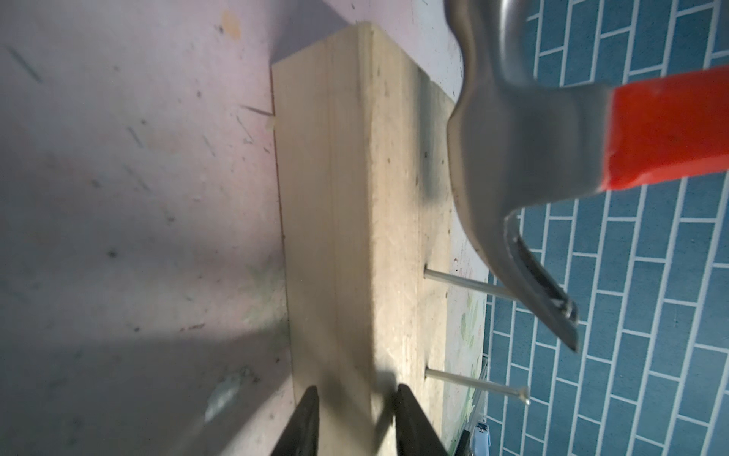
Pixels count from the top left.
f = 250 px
Operator: Is the spot at pixel [339, 68] more remote from the camera than the spot at pixel [577, 53]? Reply YES or NO.
Robot: NO
Operator: What is the distance between the camera and the spot at pixel [244, 268]? Tell me briefly.
Robot: Close to 3 inches.
Operator: In this image, which is closer: the spot at pixel [576, 32] or the spot at pixel [351, 293]? Tell me briefly.
Robot: The closer one is the spot at pixel [351, 293].
Operator: How much distance separates the camera from the spot at pixel [561, 378]? Tell me briefly.
Robot: 21 inches, roughly.
Operator: From where this photo was taken, how far away is the spot at pixel [302, 130]? Tell me briefly.
Robot: About 3 inches from the camera.
Operator: How far from the spot at pixel [339, 68] is the spot at pixel [577, 53]? Tell me briefly.
Robot: That's roughly 24 inches.
Operator: What's the distance between the spot at pixel [244, 268] and the spot at pixel [561, 378]? Tell me briefly.
Robot: Around 28 inches.
